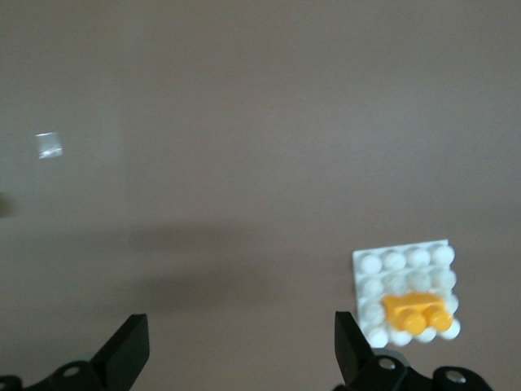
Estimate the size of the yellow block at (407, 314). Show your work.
Real size: about 6.6 cm
Opposite edges: (386, 317), (444, 310)
Size in pixels = sqrt((444 - 386)^2 + (317 - 310)^2) = 58 px
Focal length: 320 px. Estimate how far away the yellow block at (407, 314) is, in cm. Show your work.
Distance = focal length * real size / size in pixels = 320 * 6.6 / 58 = 36.4 cm
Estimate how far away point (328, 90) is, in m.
0.400
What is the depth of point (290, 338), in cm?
41.2
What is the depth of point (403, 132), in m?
0.405
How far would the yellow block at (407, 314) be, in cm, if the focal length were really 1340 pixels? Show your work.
Distance = focal length * real size / size in pixels = 1340 * 6.6 / 58 = 152.5 cm
